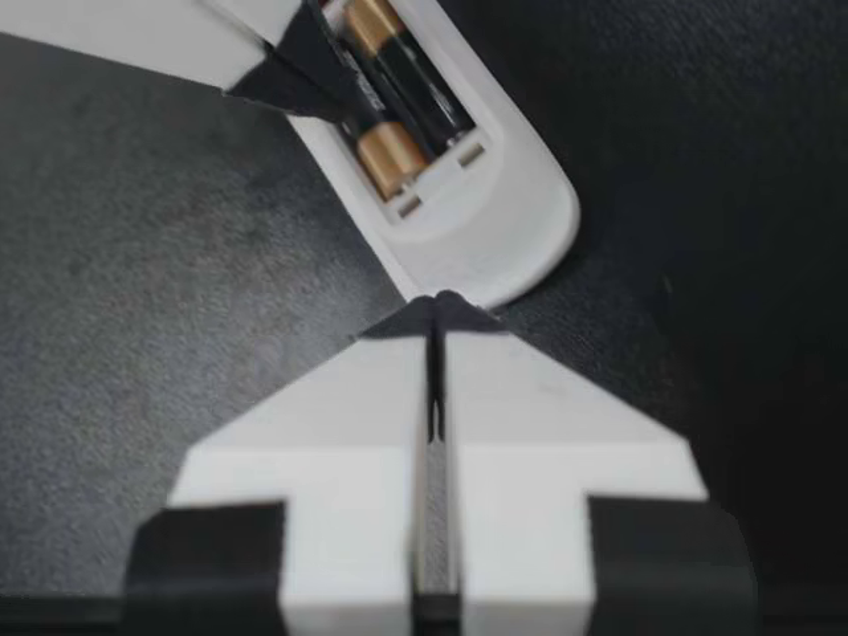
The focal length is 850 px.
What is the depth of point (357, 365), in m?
0.092
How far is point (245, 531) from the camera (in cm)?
6.1
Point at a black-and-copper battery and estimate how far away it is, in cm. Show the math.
Location: (390, 47)
Opposite edges: (390, 81), (425, 55)
Size in pixels = sqrt((425 - 390)^2 + (81 - 55)^2) = 44 px
Actual size ≈ 1.1 cm
Distance = focal length * actual size / size in pixels = 850 * 1.1 / 44 = 21.3 cm
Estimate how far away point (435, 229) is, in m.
0.207
